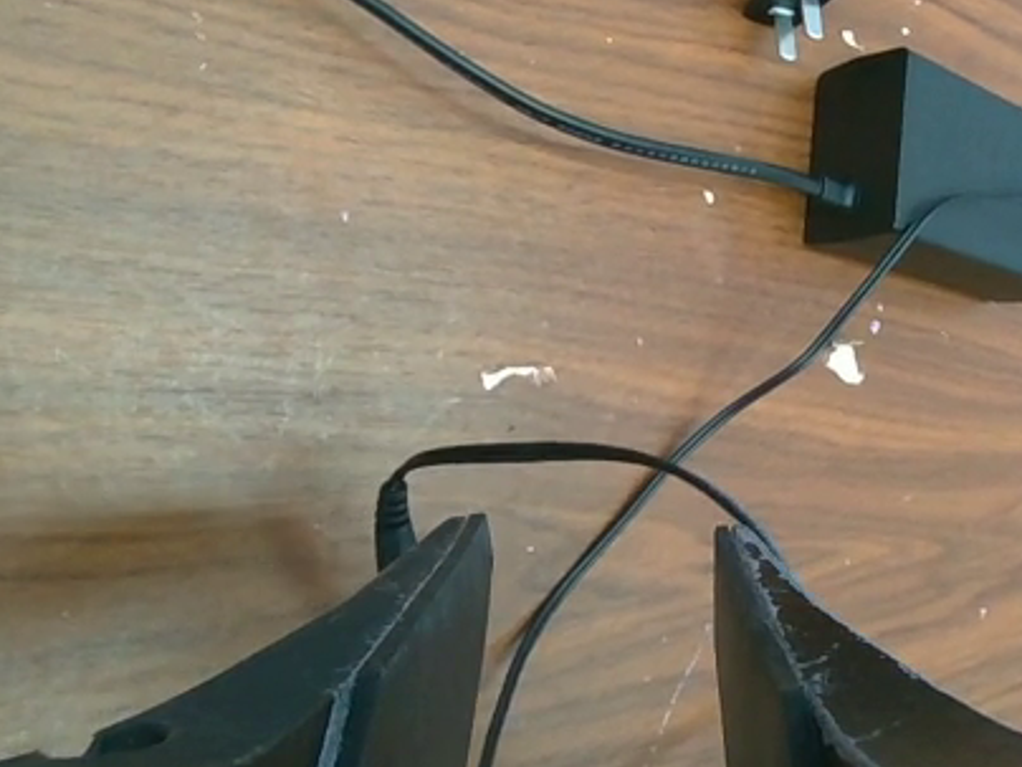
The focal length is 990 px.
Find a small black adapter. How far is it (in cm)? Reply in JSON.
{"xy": [904, 127], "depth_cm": 29.0}
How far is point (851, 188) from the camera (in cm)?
30.0
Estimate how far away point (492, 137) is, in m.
0.249
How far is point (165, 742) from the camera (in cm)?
6.9
